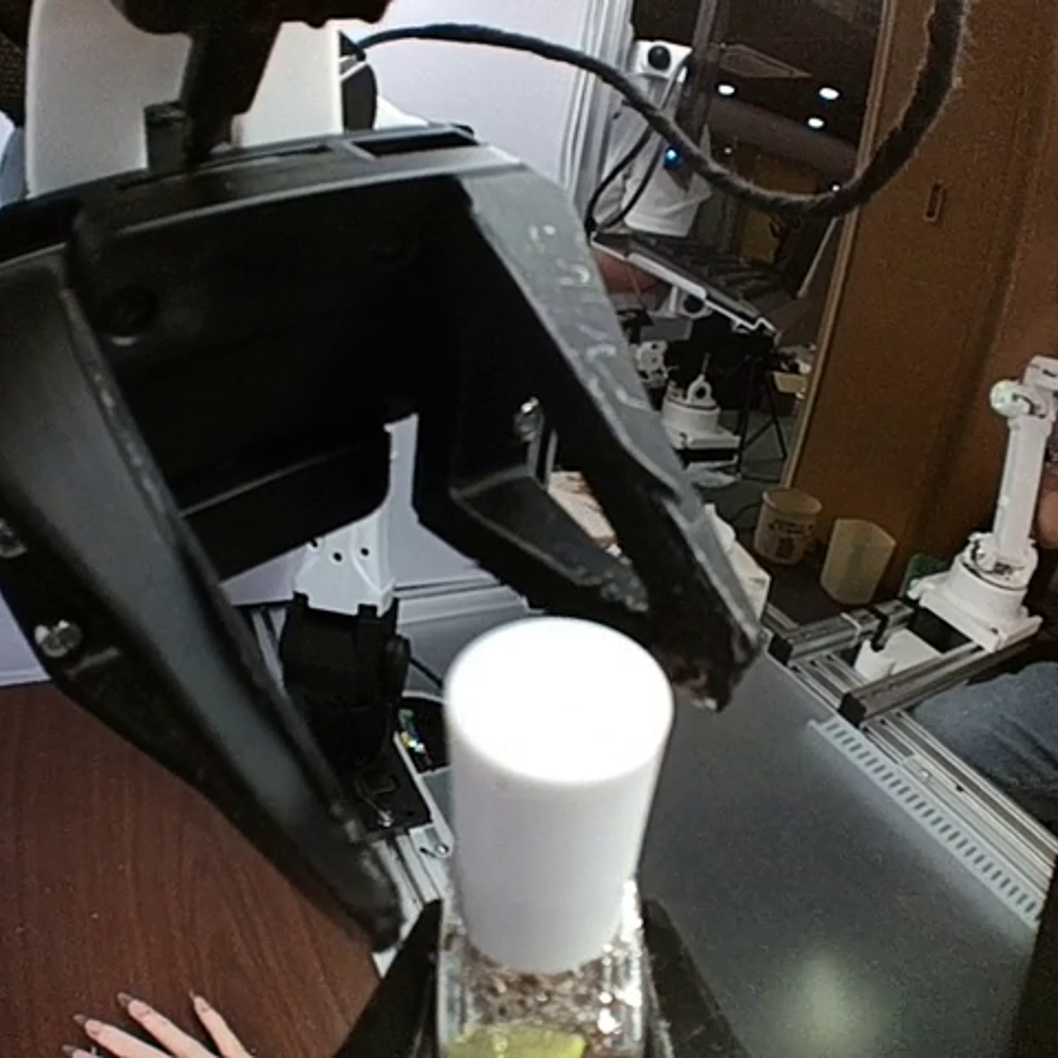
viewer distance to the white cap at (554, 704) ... 4.8 centimeters
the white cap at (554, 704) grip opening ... 1.4 centimeters
